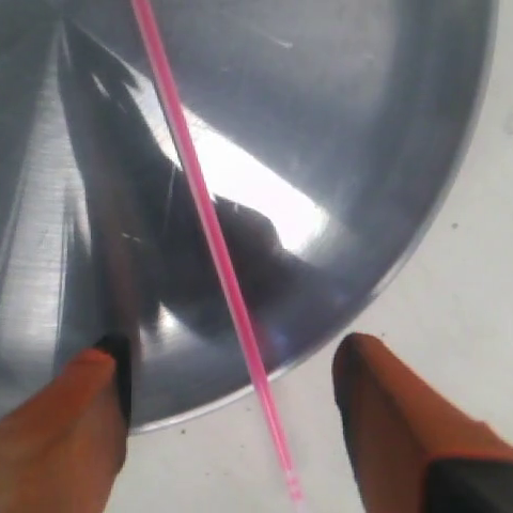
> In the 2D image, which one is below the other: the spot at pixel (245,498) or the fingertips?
the spot at pixel (245,498)
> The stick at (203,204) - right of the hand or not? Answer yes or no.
no
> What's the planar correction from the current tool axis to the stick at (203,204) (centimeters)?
left 1.2 cm / up 2.2 cm
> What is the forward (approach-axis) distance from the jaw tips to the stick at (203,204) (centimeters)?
approximately 6.1 cm
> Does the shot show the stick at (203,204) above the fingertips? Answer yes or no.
yes
